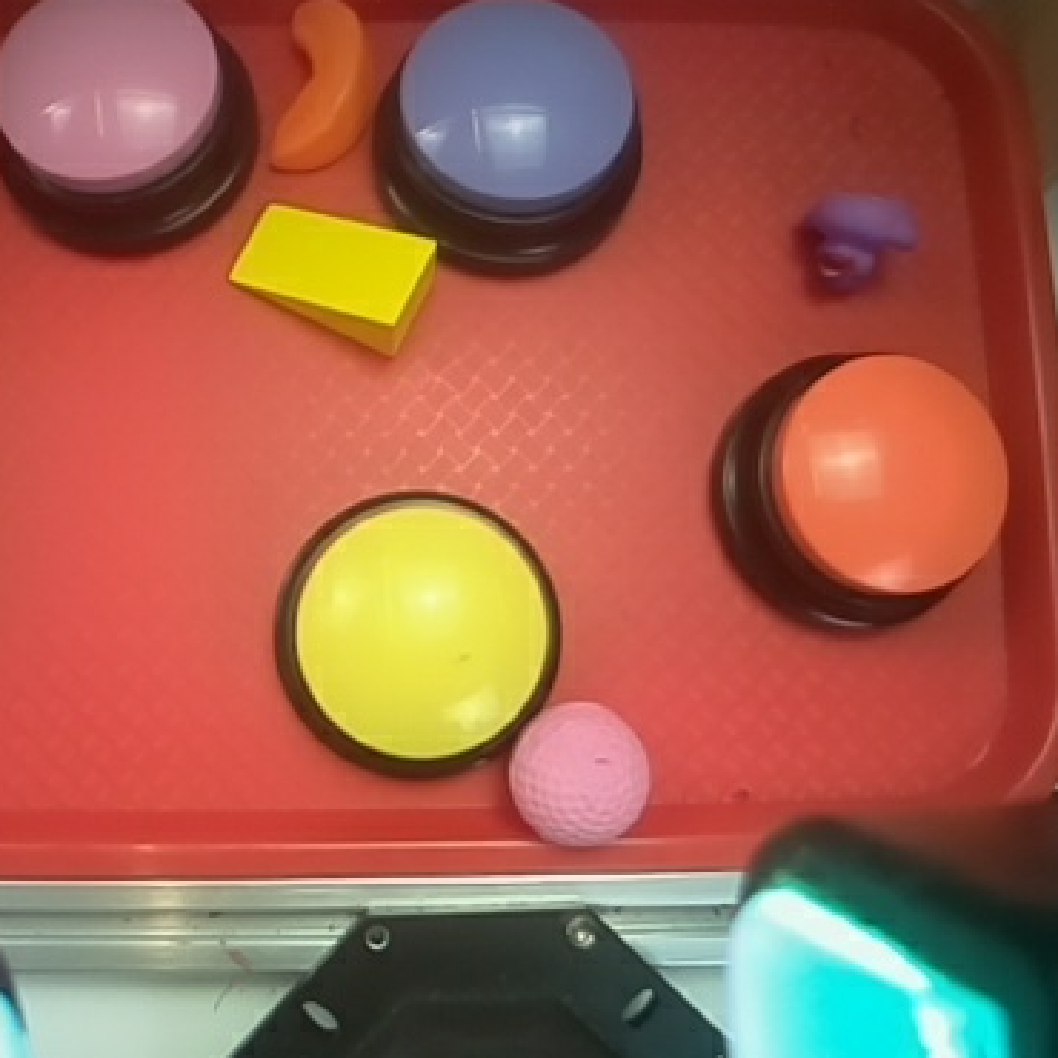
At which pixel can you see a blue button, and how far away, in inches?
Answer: x=513, y=112, 10.6 inches
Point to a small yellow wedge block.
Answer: x=338, y=270
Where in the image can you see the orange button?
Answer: x=887, y=476
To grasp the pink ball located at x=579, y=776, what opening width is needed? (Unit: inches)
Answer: roughly 1.6 inches
